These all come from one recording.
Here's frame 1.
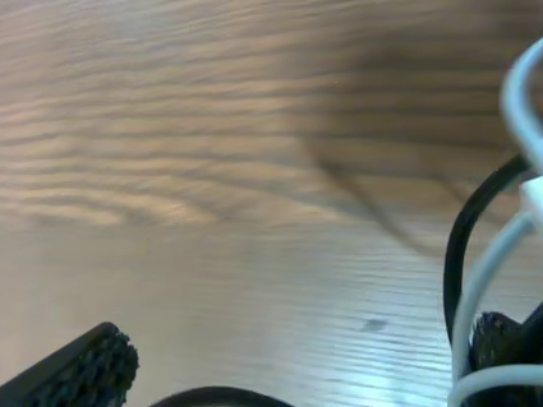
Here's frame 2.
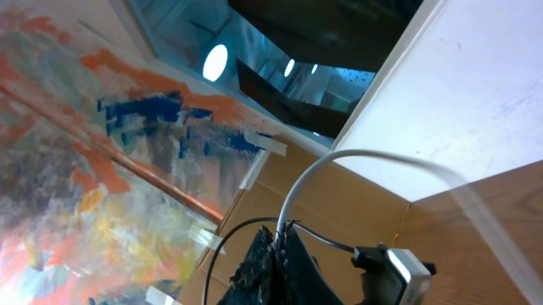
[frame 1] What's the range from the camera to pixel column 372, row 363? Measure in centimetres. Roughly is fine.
19 cm
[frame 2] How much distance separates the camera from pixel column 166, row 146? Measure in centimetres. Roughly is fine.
114 cm
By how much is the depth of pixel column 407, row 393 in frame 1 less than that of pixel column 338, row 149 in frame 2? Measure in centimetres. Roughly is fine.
85 cm
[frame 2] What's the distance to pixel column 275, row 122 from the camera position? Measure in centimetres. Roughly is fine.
118 cm
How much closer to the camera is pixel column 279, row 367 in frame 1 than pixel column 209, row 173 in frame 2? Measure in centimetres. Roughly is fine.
90 cm
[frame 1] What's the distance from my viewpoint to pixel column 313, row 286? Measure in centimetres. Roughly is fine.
20 cm
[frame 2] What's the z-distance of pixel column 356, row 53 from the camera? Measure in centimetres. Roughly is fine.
96 cm
